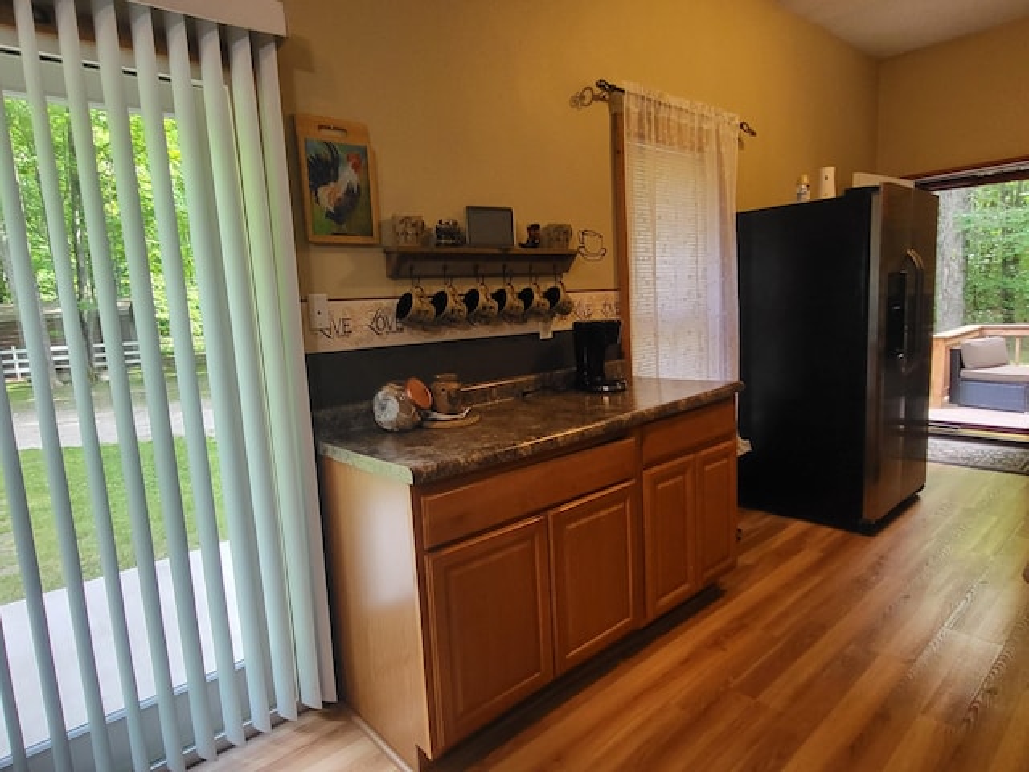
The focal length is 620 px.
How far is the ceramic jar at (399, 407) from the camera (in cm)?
185.6
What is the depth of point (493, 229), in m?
2.21
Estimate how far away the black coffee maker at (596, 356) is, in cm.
243.6
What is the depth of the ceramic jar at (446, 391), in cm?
198.1
